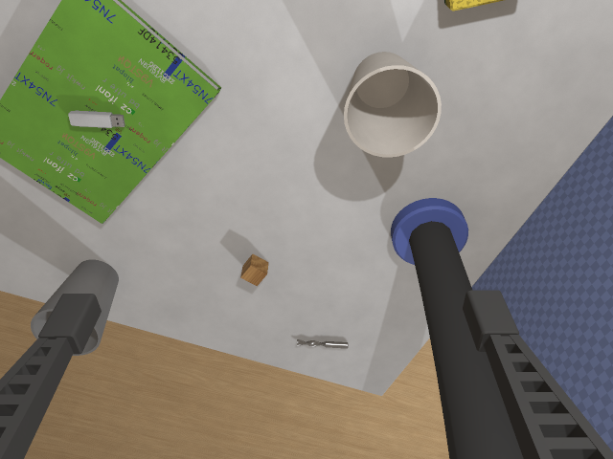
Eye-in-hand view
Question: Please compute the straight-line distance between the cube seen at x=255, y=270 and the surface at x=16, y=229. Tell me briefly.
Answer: Around 302 mm, point to point.

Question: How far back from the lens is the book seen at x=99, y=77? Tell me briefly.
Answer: Depth: 483 mm.

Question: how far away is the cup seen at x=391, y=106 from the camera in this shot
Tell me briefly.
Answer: 504 mm or so.

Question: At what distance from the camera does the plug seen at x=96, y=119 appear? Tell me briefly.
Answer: Somewhere near 498 mm.

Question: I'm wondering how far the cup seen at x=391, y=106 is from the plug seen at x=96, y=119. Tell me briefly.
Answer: Around 301 mm, point to point.

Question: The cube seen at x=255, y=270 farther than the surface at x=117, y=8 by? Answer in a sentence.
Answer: The gap is 165 mm.

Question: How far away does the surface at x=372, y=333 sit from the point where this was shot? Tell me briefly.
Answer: Maybe 709 mm.

